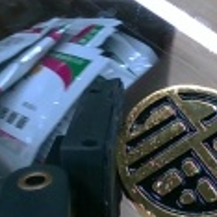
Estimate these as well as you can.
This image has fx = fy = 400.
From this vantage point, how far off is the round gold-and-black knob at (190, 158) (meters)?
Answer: 0.085 m
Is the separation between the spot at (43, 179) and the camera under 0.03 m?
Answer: No
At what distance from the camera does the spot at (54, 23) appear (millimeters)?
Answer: 253 mm
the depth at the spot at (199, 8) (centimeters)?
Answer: 32.4 cm
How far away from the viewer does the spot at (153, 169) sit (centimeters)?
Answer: 8.6 cm
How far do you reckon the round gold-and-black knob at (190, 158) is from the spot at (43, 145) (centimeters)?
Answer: 12.9 cm
